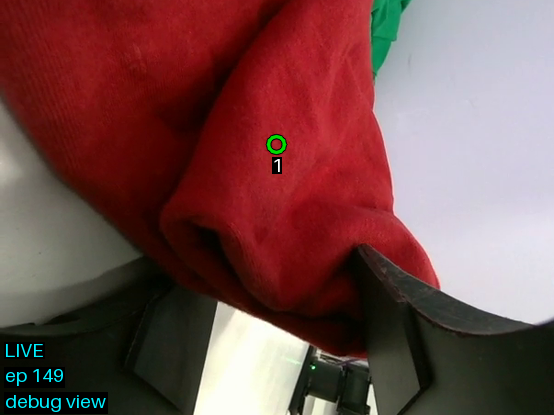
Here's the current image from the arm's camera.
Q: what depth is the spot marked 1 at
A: Approx. 0.100 m.
